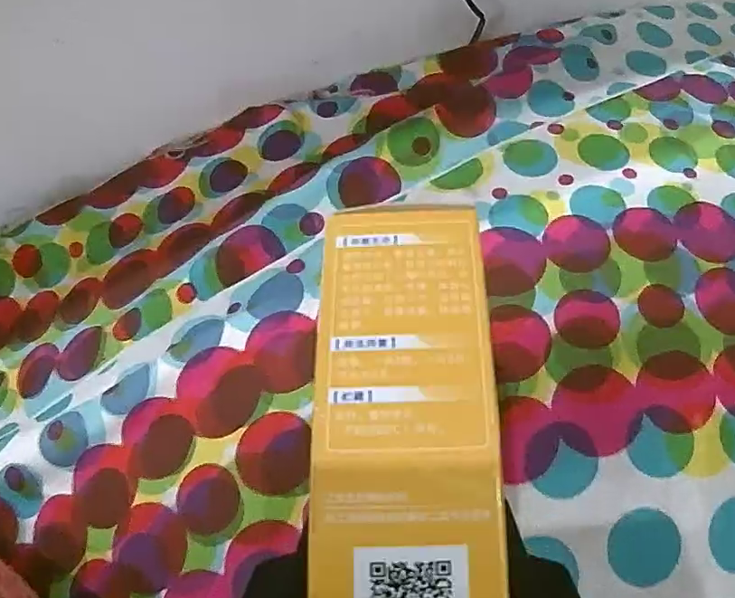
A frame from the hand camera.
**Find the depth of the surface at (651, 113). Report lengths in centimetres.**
Roughly 23.7 cm.

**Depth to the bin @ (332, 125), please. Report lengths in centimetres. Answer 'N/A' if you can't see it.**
N/A

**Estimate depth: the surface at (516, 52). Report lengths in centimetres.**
Roughly 27.2 cm.

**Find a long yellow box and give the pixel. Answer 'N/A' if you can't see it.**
(406, 426)

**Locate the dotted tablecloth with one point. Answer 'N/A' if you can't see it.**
(734, 554)

